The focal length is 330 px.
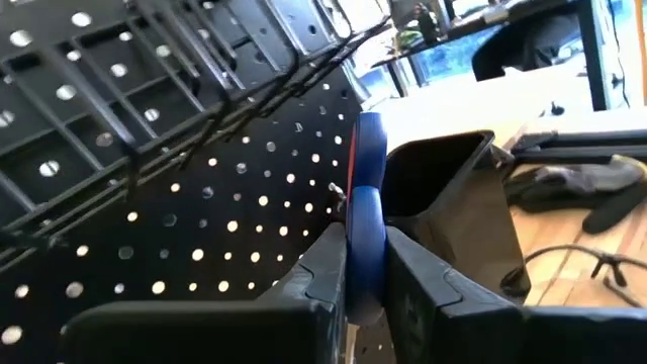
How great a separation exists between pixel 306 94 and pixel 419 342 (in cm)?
19.7

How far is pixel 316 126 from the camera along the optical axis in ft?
0.785

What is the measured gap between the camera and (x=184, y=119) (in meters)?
0.186

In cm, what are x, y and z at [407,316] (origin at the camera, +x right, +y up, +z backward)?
(1.9, -3.0, -7.5)

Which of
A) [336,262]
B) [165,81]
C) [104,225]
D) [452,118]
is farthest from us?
[452,118]

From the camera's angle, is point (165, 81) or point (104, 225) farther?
point (165, 81)

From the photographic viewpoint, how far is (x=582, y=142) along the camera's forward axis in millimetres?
582

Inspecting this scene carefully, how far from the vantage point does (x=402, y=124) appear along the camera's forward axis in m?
1.195

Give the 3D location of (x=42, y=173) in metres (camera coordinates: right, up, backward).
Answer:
(-0.127, 0.005, -0.145)

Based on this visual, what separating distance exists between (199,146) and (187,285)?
0.079m

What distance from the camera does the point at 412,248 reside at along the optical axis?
0.086 m

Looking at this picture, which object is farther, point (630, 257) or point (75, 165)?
point (630, 257)

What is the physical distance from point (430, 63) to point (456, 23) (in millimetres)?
1384

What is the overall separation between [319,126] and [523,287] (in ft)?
0.641

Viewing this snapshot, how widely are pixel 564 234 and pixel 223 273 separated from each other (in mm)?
467

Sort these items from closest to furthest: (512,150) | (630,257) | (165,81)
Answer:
1. (165,81)
2. (630,257)
3. (512,150)

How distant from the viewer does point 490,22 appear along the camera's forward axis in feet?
5.684

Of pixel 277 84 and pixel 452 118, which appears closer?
pixel 277 84

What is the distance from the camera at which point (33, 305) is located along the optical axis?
0.144 metres

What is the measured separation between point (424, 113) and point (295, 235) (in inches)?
42.80

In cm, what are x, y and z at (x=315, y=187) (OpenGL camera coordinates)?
(-0.8, -0.2, -23.5)

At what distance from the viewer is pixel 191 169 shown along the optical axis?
0.187 meters

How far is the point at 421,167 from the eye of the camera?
261 millimetres
